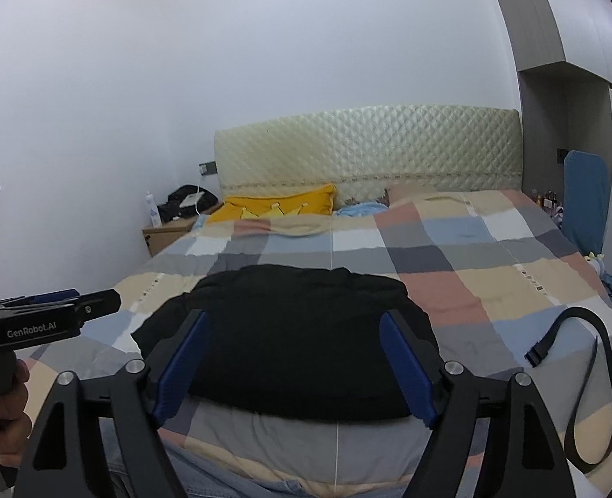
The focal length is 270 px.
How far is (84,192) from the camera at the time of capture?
1.047 metres

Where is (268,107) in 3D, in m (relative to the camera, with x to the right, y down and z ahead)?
(-0.206, -0.801, 1.350)

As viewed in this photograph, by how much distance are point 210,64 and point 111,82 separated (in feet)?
2.137

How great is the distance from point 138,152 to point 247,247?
3.600 ft

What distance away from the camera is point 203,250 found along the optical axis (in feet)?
3.444

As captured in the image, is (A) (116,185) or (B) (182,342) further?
(A) (116,185)

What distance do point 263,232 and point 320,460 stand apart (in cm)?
92.6

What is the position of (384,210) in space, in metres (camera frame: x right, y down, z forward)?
(0.340, -0.164, 1.117)

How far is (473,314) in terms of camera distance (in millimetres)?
518

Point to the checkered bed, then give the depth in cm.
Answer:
(492, 268), 66.2 cm

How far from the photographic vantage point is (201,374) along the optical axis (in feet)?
1.195

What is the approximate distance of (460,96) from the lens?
1055 mm

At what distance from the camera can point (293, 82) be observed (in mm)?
1253

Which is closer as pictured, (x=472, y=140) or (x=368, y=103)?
(x=472, y=140)

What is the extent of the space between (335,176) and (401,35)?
890mm

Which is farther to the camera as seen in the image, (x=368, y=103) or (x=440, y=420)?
(x=368, y=103)

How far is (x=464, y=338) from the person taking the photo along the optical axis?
462 mm

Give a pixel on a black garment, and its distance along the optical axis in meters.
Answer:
(293, 338), 0.385 meters

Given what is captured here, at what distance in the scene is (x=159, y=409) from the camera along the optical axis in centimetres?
6.6
